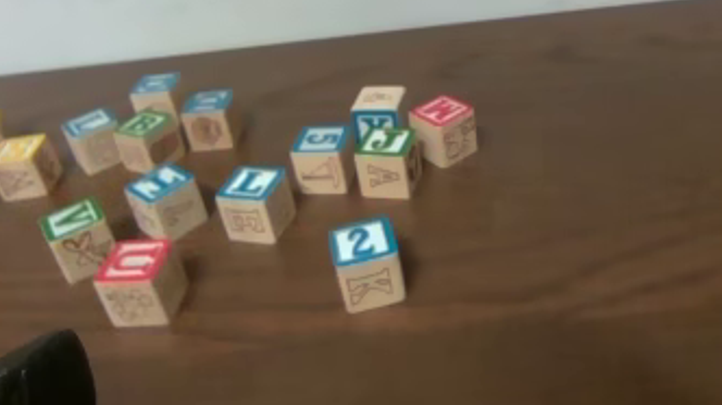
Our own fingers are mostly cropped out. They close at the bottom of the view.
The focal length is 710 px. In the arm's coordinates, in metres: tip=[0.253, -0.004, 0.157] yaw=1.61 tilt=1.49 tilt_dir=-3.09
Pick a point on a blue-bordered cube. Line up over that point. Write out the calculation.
Blue-bordered cube: pixel (322, 164)
Spot straight below the gripper: below the picture
Error right in the picture ≈ -0.084 m
Error up in the picture ≈ 0.282 m
Picture right, in the arm's axes = (cos(yaw), sin(yaw)) = (cos(1.61), sin(1.61)) = (-0.039, 0.999)
Picture up, in the arm's axes = (-sin(yaw), cos(yaw)) = (-0.999, -0.039)
Move = error right × picture right + error up × picture up = -0.084 × (-0.039, 0.999) + 0.282 × (-0.999, -0.039) = (-0.278, -0.095) m
Goal = tip + move = (0.253, -0.004) + (-0.278, -0.095) = (-0.025, -0.099) m
Length of the move = √((-0.278)² + (-0.095)²) = 0.294 m
Lined up to begin with (within 0.02 m)? 0.294 ≥ 0.02, so no
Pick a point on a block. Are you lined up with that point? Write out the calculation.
Block: pixel (140, 284)
Spot straight below the gripper: below the picture
Error right in the picture ≈ -0.157 m
Error up in the picture ≈ 0.185 m
Picture right, in the arm's axes = (cos(yaw), sin(yaw)) = (cos(1.61), sin(1.61)) = (-0.039, 0.999)
Picture up, in the arm's axes = (-sin(yaw), cos(yaw)) = (-0.999, -0.039)
Move = error right × picture right + error up × picture up = -0.157 × (-0.039, 0.999) + 0.185 × (-0.999, -0.039) = (-0.179, -0.164) m
Goal = tip + move = (0.253, -0.004) + (-0.179, -0.164) = (0.074, -0.168) m
Length of the move = √((-0.179)² + (-0.164)²) = 0.243 m
Lined up (within 0.02 m)? 0.243 ≥ 0.02, so no
